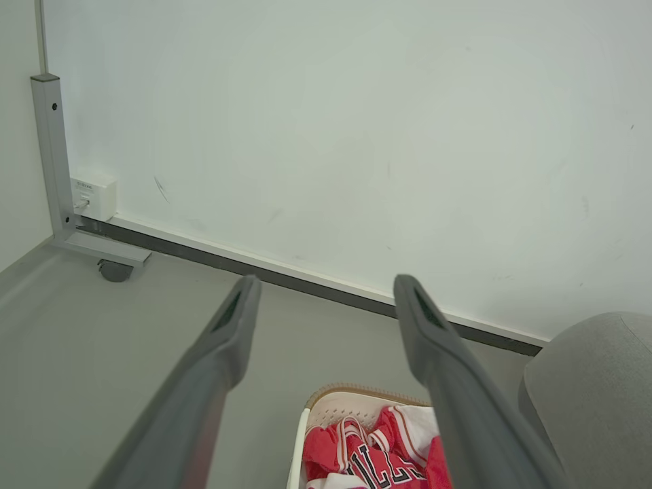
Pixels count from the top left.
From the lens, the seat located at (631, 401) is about 46cm away.
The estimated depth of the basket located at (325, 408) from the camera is 48cm.
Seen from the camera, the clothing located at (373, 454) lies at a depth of 44cm.
